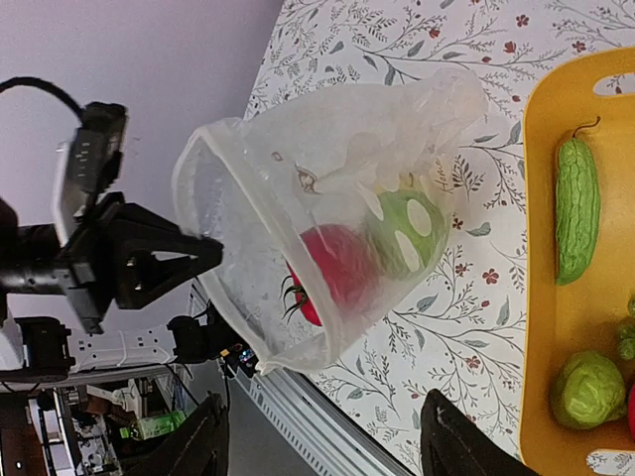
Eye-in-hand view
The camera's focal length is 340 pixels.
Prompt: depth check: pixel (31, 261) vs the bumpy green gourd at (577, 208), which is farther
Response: Probably the bumpy green gourd at (577, 208).

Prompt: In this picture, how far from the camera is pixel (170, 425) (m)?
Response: Its depth is about 0.832 m.

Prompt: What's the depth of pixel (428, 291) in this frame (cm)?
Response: About 37.2 cm from the camera.

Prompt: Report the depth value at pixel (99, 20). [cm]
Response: The depth is 43.8 cm.

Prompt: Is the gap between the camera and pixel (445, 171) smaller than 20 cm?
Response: No.

